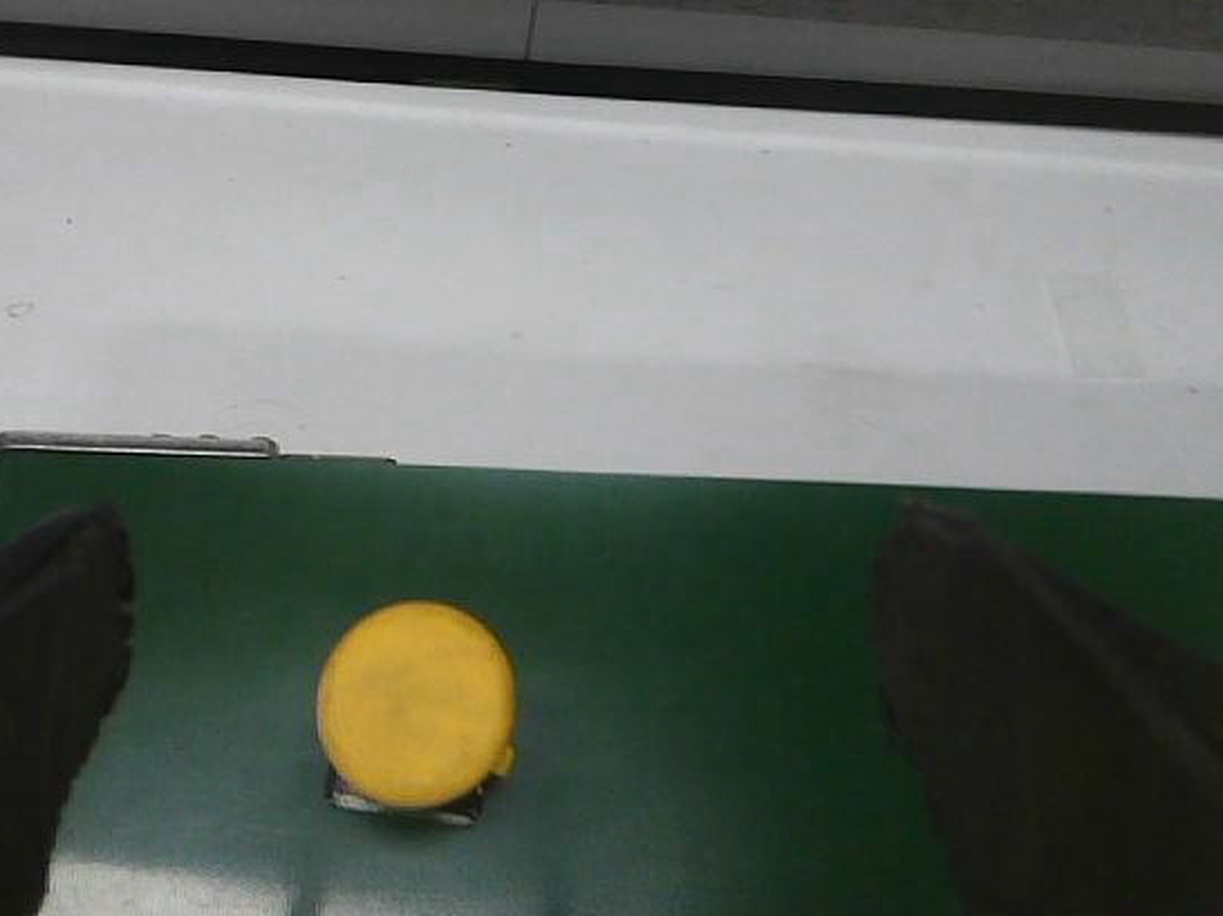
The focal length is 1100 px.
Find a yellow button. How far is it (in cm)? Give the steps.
Pixel: (419, 681)
Opposite edges: (416, 603), (416, 807)
Size in pixels = 807 − 603 = 204 px
Real size ≈ 3.7 cm
Depth = focal length × real size / size in pixels = 1100 × 3.7 / 204 = 20.0 cm
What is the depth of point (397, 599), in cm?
28.9
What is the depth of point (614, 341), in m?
0.408
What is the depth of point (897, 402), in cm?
40.6
